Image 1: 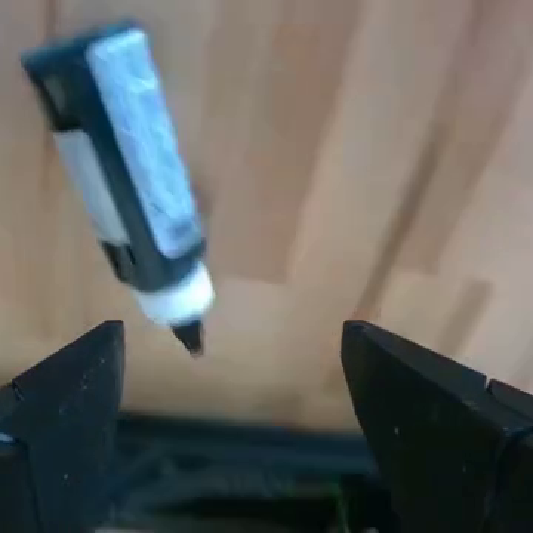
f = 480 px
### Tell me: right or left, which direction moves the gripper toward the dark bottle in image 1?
left

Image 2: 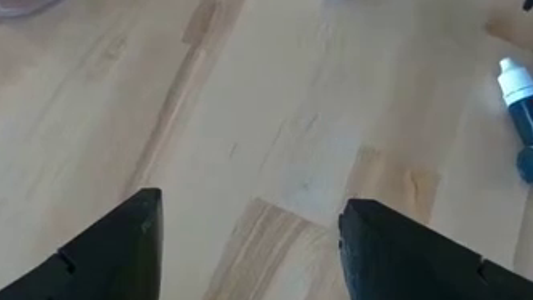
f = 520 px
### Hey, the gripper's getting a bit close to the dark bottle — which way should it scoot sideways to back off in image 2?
left

